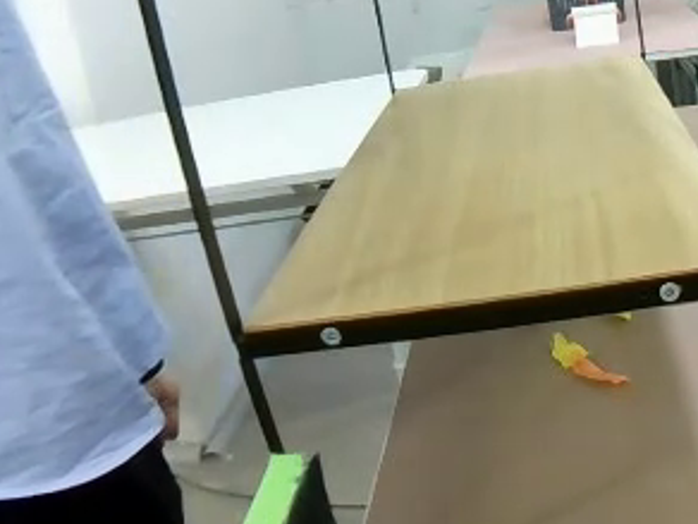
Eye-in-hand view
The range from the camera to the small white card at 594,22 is 1931 millimetres.
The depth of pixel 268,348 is 338 millimetres.
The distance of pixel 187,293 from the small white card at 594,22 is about 1125 millimetres.
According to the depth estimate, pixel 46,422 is 515 millimetres from the camera.
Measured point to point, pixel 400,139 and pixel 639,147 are 161 millimetres apart.
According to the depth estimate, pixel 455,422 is 529 millimetres from the camera.
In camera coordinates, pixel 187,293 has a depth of 1853 millimetres.
